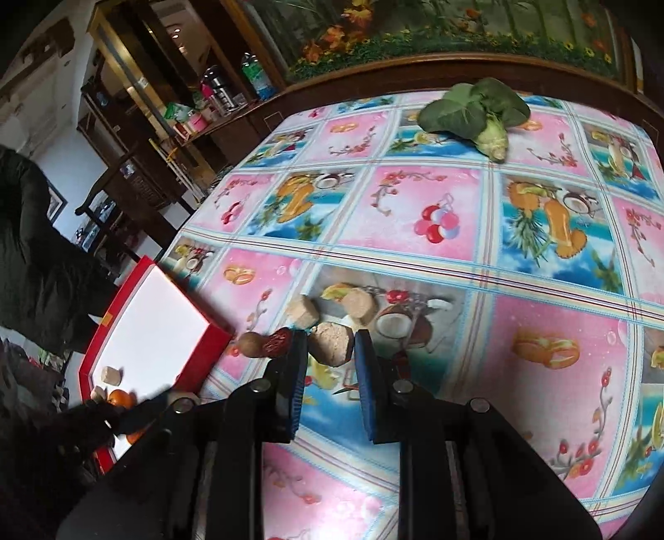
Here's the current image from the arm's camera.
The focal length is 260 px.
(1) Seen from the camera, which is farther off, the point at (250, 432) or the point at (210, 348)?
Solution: The point at (210, 348).
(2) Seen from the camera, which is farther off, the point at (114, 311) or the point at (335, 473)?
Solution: The point at (114, 311).
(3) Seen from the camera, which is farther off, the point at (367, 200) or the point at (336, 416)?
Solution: The point at (367, 200).
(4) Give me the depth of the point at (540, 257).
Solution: 14.4 cm.
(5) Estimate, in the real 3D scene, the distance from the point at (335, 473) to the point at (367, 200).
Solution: 24.1 cm.
